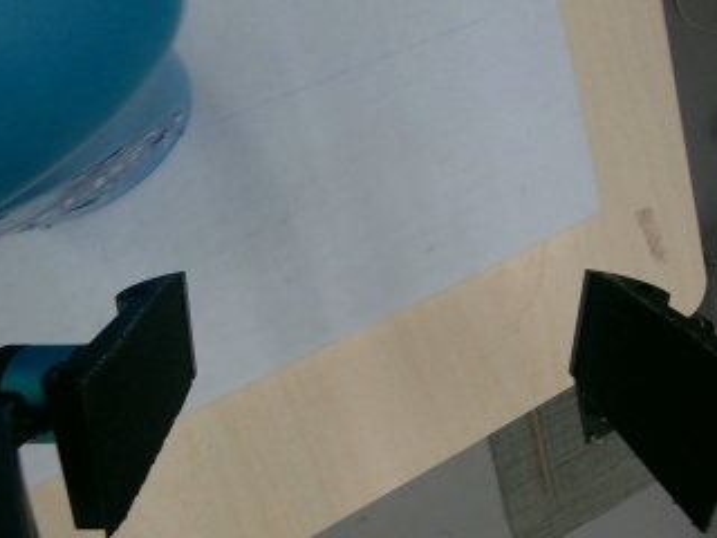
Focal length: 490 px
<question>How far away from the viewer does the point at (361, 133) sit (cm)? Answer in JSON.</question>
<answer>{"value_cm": 24.2}</answer>
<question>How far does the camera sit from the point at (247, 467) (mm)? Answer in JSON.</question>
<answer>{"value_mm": 267}</answer>
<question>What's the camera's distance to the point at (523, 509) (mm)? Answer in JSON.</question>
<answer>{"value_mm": 1159}</answer>
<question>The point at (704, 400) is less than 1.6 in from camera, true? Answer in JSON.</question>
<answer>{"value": false}</answer>
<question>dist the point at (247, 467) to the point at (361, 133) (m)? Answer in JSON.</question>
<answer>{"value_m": 0.190}</answer>
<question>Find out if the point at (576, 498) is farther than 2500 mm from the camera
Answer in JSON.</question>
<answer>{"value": false}</answer>
